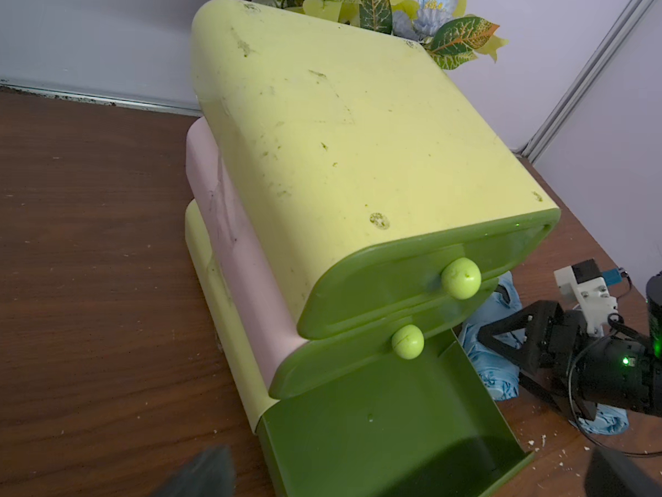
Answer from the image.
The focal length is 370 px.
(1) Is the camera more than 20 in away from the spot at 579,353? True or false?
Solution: false
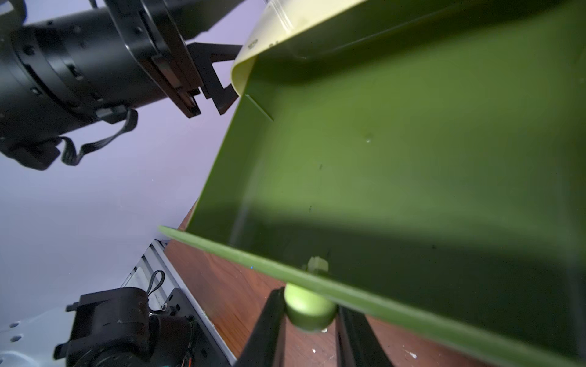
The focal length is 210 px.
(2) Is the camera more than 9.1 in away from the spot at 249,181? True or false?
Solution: false
